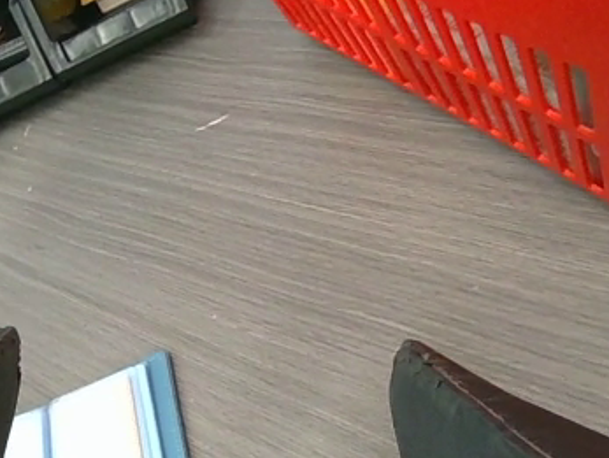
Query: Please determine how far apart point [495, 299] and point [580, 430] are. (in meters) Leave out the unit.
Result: 0.239
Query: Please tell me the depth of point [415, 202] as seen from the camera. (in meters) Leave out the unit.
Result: 0.372
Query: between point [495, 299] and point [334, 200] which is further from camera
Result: point [334, 200]
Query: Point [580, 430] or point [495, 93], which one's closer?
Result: point [580, 430]
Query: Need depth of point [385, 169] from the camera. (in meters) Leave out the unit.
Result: 0.390
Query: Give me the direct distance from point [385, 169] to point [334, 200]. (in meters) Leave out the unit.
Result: 0.032
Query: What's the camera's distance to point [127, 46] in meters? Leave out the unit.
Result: 0.513
